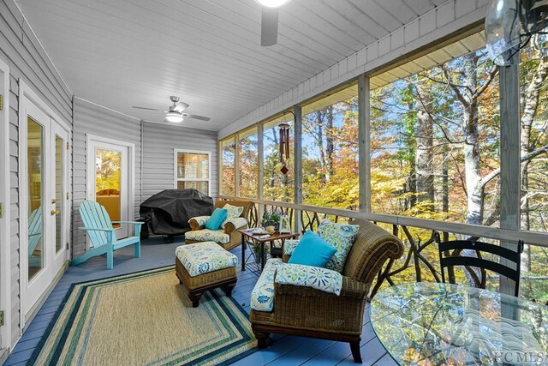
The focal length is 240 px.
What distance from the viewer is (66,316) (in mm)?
2234

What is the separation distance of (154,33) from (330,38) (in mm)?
1773

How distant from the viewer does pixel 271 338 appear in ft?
6.27

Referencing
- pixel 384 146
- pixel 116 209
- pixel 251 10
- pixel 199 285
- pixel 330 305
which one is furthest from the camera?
pixel 116 209

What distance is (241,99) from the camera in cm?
427

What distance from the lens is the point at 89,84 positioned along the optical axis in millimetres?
3549

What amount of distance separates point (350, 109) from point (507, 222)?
8.04 feet

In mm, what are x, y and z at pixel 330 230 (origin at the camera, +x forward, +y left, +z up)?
(2219, -529, -444)

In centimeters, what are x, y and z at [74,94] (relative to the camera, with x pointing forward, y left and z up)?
(396, 335, 148)

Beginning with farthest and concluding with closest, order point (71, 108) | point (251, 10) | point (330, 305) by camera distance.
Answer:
point (71, 108), point (251, 10), point (330, 305)

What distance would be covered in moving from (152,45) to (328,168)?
9.57ft

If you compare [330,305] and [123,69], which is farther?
[123,69]

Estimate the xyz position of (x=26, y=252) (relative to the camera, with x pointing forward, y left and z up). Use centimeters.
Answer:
(215, 226, -63)

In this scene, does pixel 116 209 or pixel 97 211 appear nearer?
pixel 97 211

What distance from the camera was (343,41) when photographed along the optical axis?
8.31 feet

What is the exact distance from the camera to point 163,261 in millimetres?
3877

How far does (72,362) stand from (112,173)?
415 centimetres

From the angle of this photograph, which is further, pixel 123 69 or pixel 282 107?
pixel 282 107

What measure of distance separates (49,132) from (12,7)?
1.41 metres

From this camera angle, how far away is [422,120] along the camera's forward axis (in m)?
2.68

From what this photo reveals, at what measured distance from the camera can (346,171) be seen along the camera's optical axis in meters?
3.70

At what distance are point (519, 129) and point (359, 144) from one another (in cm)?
132

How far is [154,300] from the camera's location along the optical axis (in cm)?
255
